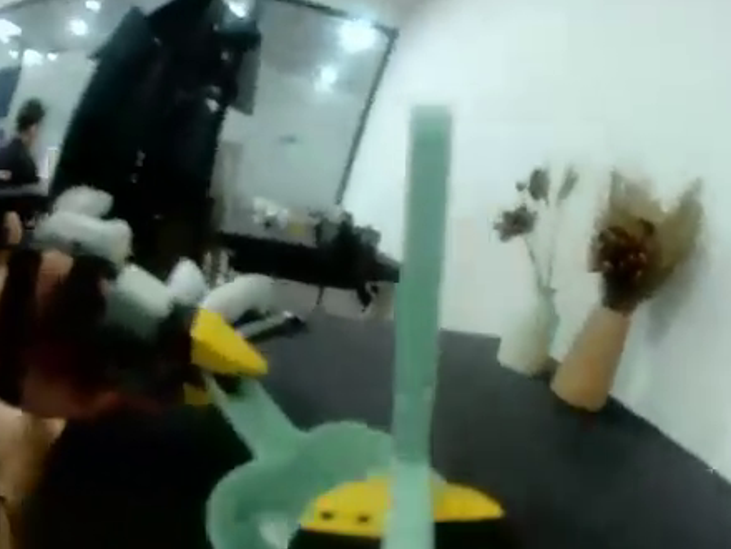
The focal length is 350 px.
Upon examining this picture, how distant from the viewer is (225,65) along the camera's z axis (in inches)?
33.89

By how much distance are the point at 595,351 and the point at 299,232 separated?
1227mm

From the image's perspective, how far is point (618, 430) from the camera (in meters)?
0.33

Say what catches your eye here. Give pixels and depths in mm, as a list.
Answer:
- white vase (534, 335): 471 mm
- black tabletop (578, 474): 236 mm
- tan vase (588, 361): 381 mm
- broom handle (424, 295): 73 mm
- pale green dustpan (278, 496): 147 mm

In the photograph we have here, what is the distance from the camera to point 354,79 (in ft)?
7.21

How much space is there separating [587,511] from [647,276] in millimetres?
309

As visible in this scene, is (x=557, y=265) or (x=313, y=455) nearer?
(x=313, y=455)

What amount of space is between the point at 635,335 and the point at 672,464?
242 mm

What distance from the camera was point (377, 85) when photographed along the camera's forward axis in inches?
86.68

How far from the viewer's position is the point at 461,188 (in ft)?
3.42

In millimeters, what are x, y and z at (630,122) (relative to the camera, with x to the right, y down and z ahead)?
(499, -319, 488)

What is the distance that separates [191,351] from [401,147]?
1597 millimetres

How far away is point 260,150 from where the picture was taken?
217.5 cm

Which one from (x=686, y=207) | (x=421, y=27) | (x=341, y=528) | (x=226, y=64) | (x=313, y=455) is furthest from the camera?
(x=421, y=27)

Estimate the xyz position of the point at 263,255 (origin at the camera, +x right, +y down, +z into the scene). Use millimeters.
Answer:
(-348, -69, 1153)

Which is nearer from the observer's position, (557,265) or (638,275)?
(638,275)

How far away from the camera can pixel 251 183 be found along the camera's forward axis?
2.21 m

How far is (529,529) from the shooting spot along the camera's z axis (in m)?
0.17
